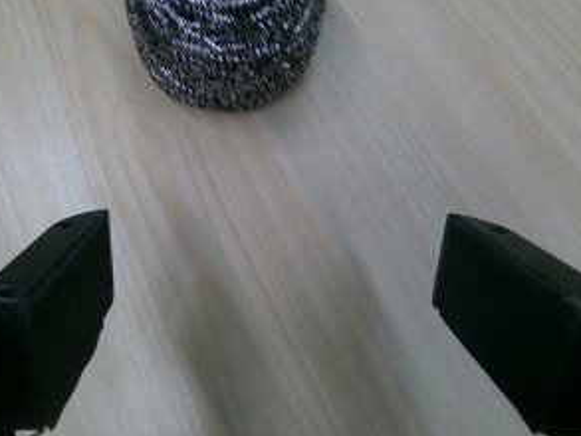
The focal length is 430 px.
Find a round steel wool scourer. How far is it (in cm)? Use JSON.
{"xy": [225, 18], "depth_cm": 10.9}
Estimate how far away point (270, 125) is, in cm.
14.1
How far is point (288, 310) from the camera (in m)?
0.128
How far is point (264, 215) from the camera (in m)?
0.135
